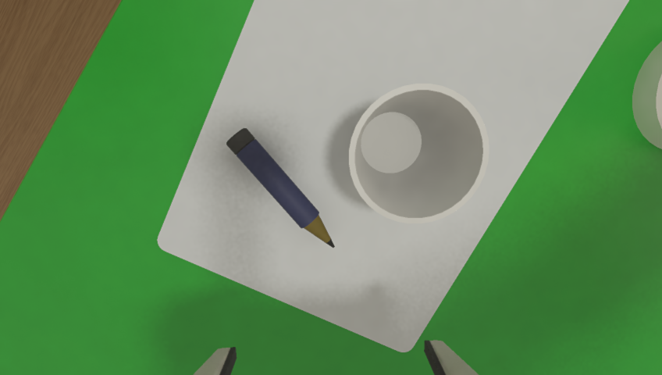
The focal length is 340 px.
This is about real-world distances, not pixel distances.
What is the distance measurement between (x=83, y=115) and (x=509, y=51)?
0.979 ft

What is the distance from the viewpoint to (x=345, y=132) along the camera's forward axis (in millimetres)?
241

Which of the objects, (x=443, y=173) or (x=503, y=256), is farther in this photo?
(x=503, y=256)

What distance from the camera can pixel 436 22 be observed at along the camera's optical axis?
0.23 m

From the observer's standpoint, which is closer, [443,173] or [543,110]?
[443,173]

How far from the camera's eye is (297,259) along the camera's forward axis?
26.2 cm

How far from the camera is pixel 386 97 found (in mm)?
162

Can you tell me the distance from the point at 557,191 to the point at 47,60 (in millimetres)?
1292

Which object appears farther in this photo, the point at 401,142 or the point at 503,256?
the point at 503,256

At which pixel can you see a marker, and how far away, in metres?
(278, 183), 0.231 metres

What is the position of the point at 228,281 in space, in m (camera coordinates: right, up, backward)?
(-0.081, -0.074, -0.266)

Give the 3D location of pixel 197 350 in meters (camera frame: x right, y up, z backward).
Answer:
(-0.111, -0.135, -0.279)

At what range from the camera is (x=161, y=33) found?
8.87 inches

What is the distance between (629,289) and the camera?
10.76 inches

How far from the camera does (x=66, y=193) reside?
24.8cm

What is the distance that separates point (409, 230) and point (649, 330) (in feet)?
0.74

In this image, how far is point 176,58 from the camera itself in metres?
0.23

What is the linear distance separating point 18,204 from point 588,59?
1.383 ft
